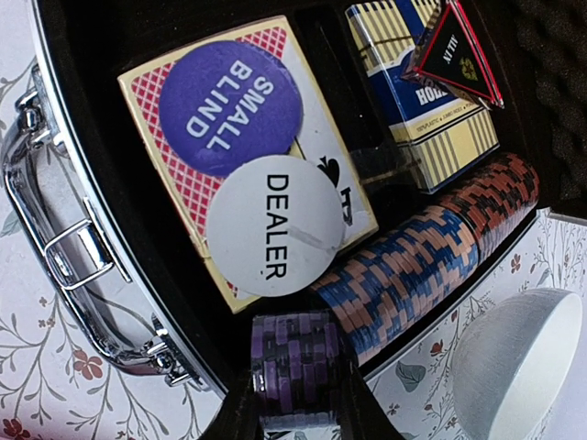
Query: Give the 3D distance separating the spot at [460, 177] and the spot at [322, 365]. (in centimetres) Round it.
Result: 11 centimetres
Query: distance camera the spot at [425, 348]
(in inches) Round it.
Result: 7 inches
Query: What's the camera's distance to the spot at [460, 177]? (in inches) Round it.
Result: 5 inches
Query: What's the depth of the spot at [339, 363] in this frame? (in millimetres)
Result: 79 millimetres
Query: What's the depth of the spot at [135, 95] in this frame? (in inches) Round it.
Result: 3 inches
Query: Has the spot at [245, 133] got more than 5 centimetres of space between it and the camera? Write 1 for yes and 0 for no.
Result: 1
